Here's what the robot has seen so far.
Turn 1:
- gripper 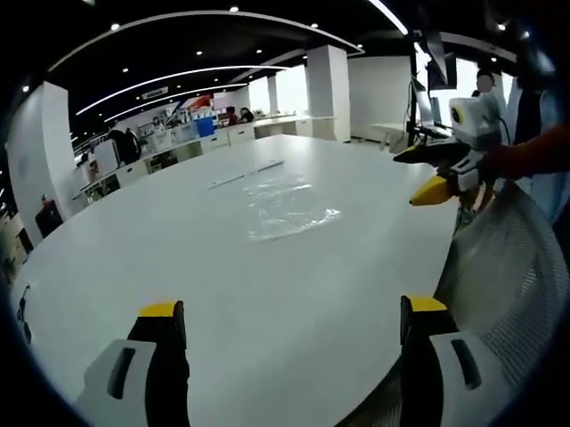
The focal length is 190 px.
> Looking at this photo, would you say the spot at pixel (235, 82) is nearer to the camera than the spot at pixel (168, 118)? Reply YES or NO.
NO
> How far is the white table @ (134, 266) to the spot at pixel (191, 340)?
About 0.208 m
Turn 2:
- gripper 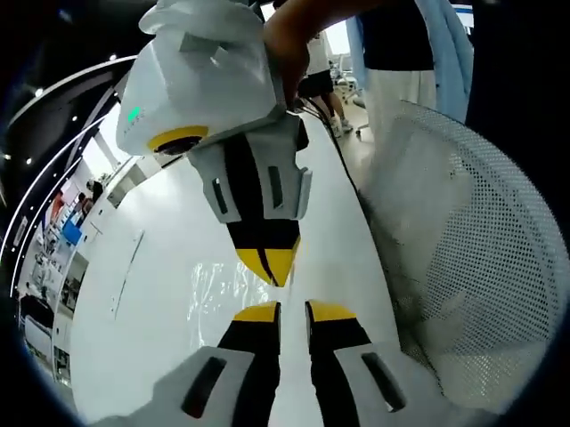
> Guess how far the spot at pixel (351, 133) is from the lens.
About 2.048 m
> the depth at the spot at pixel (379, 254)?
About 0.240 m
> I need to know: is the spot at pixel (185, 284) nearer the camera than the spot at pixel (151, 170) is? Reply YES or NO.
YES
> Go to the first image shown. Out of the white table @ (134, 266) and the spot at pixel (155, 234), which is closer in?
The white table @ (134, 266)
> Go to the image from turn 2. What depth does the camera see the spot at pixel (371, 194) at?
About 0.279 m
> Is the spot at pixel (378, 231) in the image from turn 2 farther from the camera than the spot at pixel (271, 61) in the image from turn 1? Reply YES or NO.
NO
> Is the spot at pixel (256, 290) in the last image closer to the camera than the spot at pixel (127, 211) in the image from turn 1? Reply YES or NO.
YES
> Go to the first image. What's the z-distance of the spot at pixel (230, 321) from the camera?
About 0.182 m
